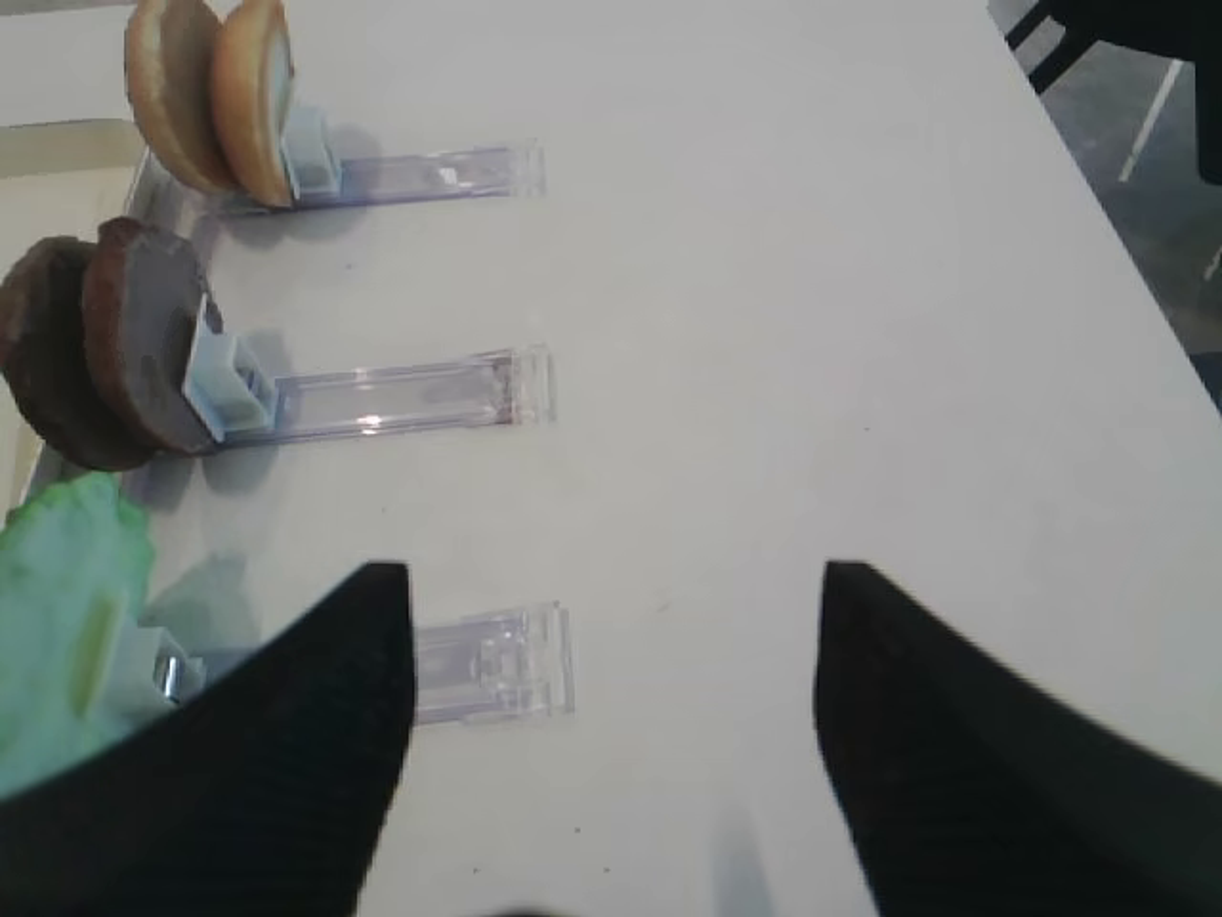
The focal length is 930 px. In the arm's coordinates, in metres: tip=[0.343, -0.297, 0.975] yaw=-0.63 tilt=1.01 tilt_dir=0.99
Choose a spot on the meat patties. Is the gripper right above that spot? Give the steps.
Meat patties: at (115, 344)
Spot straight below the gripper: (652, 904)
Offset right in the image ≈ -0.176 m
Offset up in the image ≈ 0.158 m
Image right, in the arm's axes = (cos(yaw), sin(yaw)) = (cos(-0.63), sin(-0.63)) = (0.808, -0.589)
Image up, in the arm's axes = (-sin(yaw), cos(yaw)) = (0.589, 0.808)
Move = offset right × image right + offset up × image up = -0.176 × (0.808, -0.589) + 0.158 × (0.589, 0.808) = (-0.049, 0.231) m
Goal = tip + move = (0.343, -0.297) + (-0.049, 0.231) = (0.294, -0.066) m
Distance to move = √((-0.049)² + 0.231²) = 0.236 m
Lined up (within 0.02 m)? 0.236 ≥ 0.02, so no
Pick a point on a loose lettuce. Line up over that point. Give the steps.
Loose lettuce: at (67, 612)
Spot straight below the gripper: (652, 904)
Offset right in the image ≈ -0.171 m
Offset up in the image ≈ 0.070 m
Image right, in the arm's axes = (cos(yaw), sin(yaw)) = (cos(-0.63), sin(-0.63)) = (0.808, -0.589)
Image up, in the arm's axes = (-sin(yaw), cos(yaw)) = (0.589, 0.808)
Move = offset right × image right + offset up × image up = -0.171 × (0.808, -0.589) + 0.070 × (0.589, 0.808) = (-0.097, 0.157) m
Goal = tip + move = (0.343, -0.297) + (-0.097, 0.157) = (0.246, -0.140) m
Distance to move = √((-0.097)² + 0.157²) = 0.185 m
Lined up before the move (within 0.02 m)? 0.185 ≥ 0.02, so no
